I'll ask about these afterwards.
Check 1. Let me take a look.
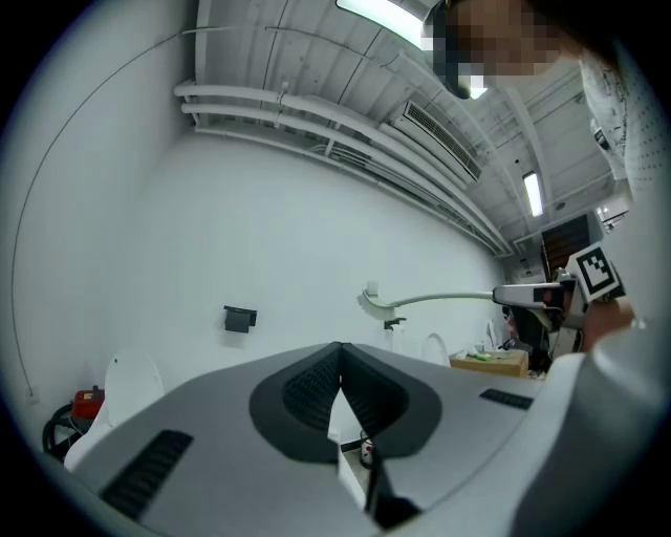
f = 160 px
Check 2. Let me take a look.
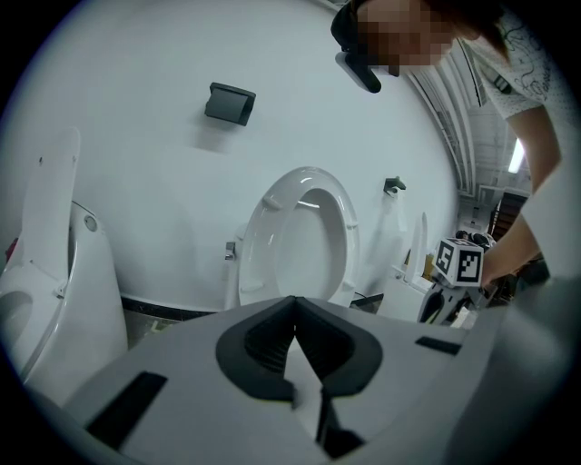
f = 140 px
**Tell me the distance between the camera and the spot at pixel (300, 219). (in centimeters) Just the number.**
38

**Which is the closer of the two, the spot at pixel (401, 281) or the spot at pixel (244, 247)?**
spot at pixel (244, 247)

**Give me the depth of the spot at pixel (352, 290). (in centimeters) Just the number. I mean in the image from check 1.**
119

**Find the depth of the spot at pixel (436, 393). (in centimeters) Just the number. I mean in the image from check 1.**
4

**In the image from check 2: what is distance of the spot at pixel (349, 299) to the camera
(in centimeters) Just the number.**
40

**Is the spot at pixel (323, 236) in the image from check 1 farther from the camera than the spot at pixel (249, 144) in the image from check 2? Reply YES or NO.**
YES

